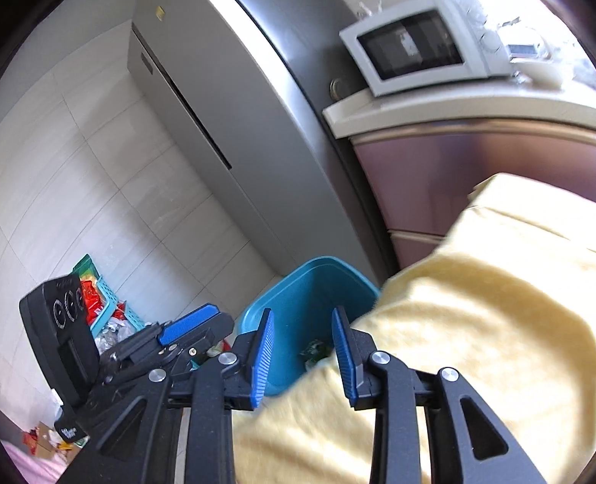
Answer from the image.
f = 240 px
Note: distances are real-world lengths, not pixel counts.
Question: For the log: distance between the spot at <387, 261> and the spot at <234, 165>? Roughly is fine.
Answer: 685 mm.

Question: Give me the range from the camera to the spot at <177, 379>. Roughly is fine.
Answer: 64 mm.

Question: Which has the lower depth value, the spot at <411, 315> or the spot at <276, 309>?
Answer: The spot at <411, 315>.

